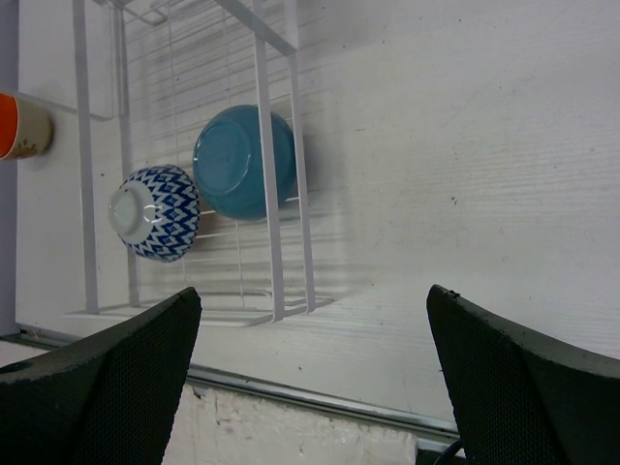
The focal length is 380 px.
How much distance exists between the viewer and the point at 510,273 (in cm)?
31.2

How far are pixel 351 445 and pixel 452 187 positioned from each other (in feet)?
0.870

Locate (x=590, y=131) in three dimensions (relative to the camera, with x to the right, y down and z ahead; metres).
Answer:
(0.207, -0.082, 0.286)

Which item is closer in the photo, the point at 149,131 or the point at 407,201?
the point at 407,201

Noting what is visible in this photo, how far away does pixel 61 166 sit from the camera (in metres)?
0.640

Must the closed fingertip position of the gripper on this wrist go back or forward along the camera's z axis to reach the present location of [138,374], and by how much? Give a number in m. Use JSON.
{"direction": "back", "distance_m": 0.054}

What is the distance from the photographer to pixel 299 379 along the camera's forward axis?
1.346 ft

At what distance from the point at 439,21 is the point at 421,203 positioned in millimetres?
165

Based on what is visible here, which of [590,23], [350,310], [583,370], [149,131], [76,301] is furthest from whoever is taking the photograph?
[76,301]

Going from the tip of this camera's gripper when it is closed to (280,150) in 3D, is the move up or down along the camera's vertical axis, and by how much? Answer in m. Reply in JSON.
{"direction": "up", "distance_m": 0.096}

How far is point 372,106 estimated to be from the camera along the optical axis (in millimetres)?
370

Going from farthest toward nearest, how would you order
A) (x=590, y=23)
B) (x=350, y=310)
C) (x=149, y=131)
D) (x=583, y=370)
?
1. (x=149, y=131)
2. (x=350, y=310)
3. (x=590, y=23)
4. (x=583, y=370)

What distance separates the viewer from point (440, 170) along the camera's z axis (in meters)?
0.339

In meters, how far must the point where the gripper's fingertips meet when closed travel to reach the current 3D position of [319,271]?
0.249

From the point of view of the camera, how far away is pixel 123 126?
0.555m

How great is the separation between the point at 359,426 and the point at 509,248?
0.714 ft

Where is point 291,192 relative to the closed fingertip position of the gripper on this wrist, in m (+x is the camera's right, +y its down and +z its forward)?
(-0.024, -0.062, 0.212)

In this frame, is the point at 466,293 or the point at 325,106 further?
the point at 325,106

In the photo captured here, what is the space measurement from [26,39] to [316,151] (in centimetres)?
67.5

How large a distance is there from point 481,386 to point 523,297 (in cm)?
24.1

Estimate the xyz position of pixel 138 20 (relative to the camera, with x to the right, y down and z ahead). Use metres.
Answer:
(-0.260, -0.315, 0.544)

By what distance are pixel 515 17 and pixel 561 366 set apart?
337mm

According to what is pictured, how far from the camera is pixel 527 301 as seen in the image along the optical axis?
306mm

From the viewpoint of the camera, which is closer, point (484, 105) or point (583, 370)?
point (583, 370)

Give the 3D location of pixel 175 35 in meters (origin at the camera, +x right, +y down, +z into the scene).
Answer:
(-0.191, -0.273, 0.506)

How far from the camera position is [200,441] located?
470 mm

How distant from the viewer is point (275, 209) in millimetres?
314
